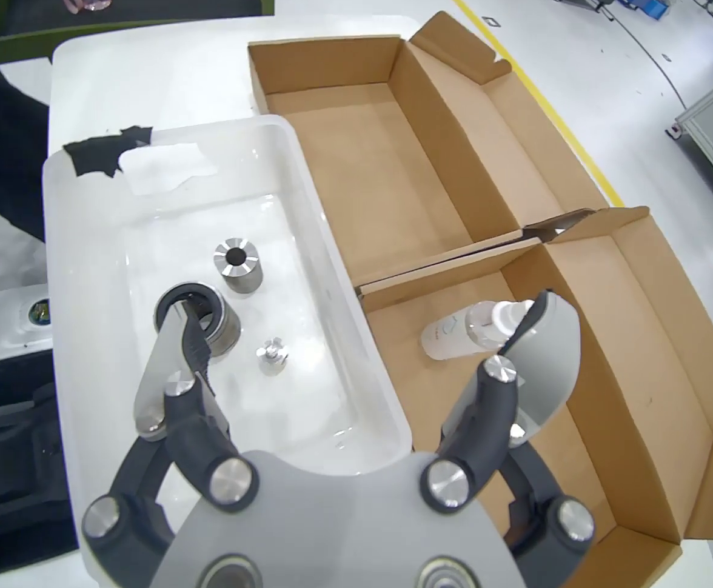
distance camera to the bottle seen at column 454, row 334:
25 centimetres
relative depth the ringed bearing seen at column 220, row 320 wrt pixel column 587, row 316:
-7 centimetres
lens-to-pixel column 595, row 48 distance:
198 centimetres
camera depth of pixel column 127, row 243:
29 centimetres
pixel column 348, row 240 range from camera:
33 centimetres
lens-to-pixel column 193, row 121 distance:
35 centimetres
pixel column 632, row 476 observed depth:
27 centimetres
